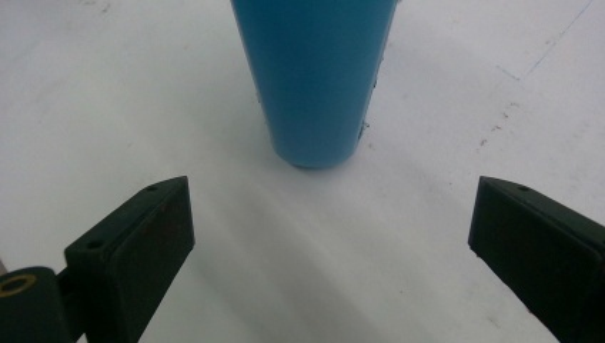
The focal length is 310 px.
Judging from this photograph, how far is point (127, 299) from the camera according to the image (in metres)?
0.061

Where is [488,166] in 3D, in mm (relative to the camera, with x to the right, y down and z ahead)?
(91, -2, 151)

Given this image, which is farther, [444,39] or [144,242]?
[444,39]

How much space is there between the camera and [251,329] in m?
0.131

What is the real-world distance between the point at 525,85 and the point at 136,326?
0.201 m

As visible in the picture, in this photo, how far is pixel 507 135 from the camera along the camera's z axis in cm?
15.6

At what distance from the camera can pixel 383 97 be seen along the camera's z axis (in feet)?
0.551

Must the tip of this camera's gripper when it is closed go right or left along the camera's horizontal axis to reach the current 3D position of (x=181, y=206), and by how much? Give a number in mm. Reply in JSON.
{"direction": "left", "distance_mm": 42}

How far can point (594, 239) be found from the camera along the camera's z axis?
6.1cm

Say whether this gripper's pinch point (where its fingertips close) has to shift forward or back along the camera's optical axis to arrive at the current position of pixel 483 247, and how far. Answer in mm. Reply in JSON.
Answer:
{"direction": "back", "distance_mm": 21}

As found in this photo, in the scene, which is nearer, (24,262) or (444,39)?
(24,262)

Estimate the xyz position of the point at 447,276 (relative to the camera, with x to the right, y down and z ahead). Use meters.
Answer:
(0.063, 0.046, 0.134)

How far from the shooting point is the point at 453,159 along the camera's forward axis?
0.153 meters

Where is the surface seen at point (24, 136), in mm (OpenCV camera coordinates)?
(-151, -19, 168)

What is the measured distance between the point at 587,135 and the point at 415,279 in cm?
11.5

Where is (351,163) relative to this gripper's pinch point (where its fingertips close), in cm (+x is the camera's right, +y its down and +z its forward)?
(1.6, -1.0, 4.3)

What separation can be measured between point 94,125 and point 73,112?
17 millimetres

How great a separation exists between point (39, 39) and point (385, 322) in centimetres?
25.2

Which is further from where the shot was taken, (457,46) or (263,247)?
(457,46)

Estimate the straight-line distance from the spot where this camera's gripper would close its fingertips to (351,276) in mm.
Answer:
48

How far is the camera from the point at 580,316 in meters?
0.063

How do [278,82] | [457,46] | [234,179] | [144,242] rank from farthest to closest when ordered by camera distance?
[457,46]
[234,179]
[278,82]
[144,242]

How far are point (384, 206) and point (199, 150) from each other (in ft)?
0.319

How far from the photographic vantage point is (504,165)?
151mm

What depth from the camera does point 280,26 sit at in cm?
6.9

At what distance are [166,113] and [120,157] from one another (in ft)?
0.108

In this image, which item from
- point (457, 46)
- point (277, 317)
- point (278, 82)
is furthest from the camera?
point (457, 46)
